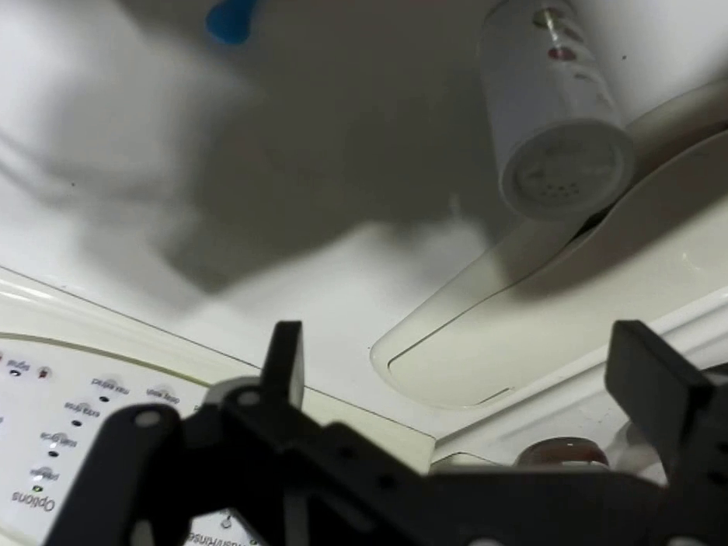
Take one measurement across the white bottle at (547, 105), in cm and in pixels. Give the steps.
Real span ≈ 4.0 cm
Edge pixels: (487, 115), (611, 95)
Span in pixels = √((611 - 487)² + (115 - 95)²) = 126 px
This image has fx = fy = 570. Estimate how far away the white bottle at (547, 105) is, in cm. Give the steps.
Distance = focal length × real span / span in pixels = 570 × 4.0 / 126 = 18.1 cm
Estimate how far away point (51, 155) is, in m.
0.297
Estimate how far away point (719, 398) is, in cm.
11.6
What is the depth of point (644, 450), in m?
0.505
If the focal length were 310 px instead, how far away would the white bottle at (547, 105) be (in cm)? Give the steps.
Distance = focal length × real span / span in pixels = 310 × 4.0 / 126 = 9.8 cm
